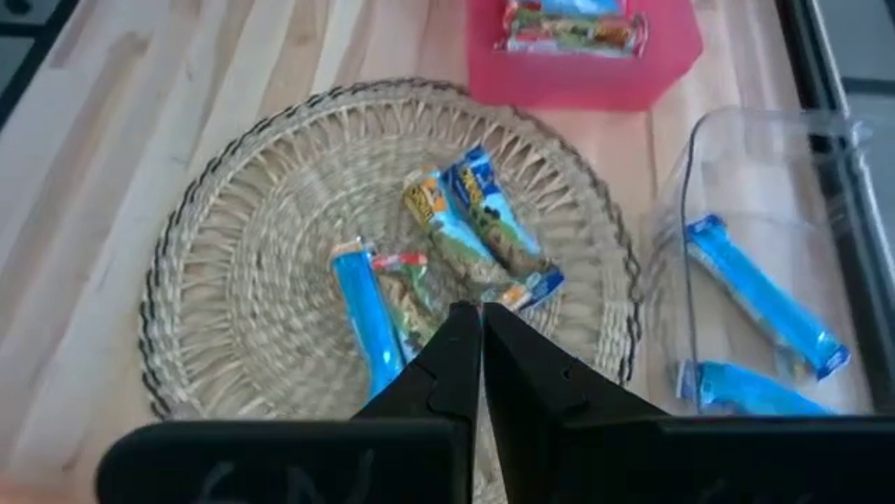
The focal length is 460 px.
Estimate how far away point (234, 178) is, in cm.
38.1
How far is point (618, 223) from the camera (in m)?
0.361
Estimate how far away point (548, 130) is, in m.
0.397
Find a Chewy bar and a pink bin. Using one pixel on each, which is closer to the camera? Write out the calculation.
Chewy bar: pixel (797, 329), depth: about 30.2 cm
Pink bin: pixel (567, 81), depth: about 37.9 cm
Depths: 30.2 < 37.9
Closer to the camera: Chewy bar
